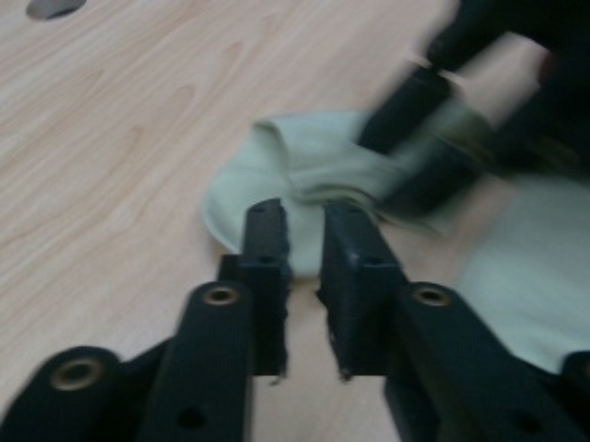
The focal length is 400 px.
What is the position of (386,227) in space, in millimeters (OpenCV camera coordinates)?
(41, 3, 183)

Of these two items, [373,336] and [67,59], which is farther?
[67,59]

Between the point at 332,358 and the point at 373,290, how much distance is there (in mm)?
84

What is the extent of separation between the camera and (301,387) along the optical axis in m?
0.147

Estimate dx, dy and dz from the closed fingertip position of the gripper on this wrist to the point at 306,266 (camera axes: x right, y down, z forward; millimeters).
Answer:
(4, 11, 55)

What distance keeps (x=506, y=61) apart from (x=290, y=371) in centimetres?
21.8

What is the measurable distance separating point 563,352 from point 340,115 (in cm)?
13.7

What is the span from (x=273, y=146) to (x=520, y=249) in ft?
0.392

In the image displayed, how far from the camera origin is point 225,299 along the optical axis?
0.239 ft

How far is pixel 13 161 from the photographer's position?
21.6 centimetres

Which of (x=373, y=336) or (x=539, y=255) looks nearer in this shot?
(x=373, y=336)

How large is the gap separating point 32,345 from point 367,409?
136 millimetres

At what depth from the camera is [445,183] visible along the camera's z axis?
14.1cm

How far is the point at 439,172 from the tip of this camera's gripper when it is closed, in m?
0.058

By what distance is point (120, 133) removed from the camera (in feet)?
0.735

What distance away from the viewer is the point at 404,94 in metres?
0.164

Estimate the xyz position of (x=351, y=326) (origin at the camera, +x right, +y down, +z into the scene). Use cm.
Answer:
(1.1, 2.1, 8.1)

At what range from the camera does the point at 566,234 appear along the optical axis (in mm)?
178

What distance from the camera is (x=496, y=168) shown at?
0.124 metres

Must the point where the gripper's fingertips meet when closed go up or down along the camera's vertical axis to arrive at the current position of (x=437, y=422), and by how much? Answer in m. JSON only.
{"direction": "down", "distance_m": 0.024}

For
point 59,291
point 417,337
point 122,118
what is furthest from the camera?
point 122,118

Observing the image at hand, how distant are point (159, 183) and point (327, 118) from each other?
0.092 m

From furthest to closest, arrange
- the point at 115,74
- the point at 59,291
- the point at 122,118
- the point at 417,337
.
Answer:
the point at 115,74 → the point at 122,118 → the point at 59,291 → the point at 417,337

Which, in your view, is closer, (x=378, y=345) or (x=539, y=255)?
(x=378, y=345)

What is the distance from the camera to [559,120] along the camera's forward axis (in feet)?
0.363

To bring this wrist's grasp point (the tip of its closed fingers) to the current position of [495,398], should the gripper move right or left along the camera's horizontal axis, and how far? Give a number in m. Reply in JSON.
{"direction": "right", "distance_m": 0.025}

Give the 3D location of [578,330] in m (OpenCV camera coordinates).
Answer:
(0.105, 0.041, 0.156)
